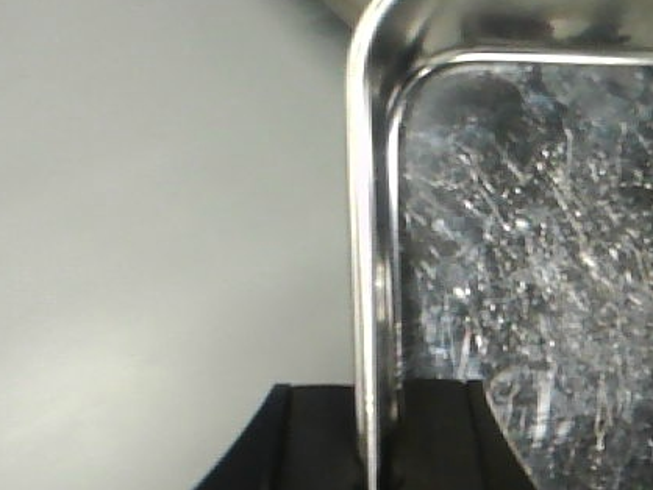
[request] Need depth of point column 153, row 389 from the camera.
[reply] 119.7 centimeters
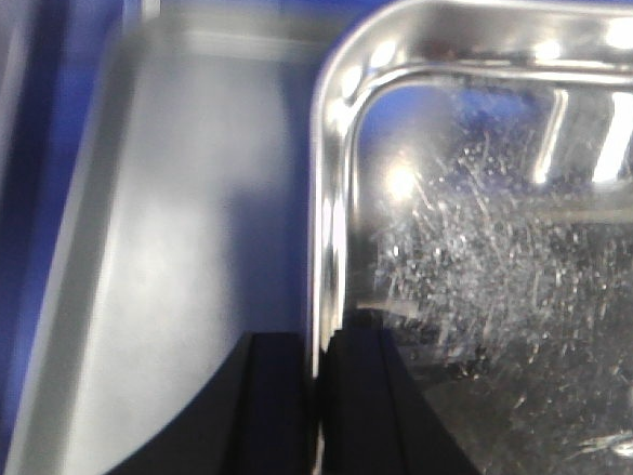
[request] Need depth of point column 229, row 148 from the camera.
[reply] 19.6 centimeters
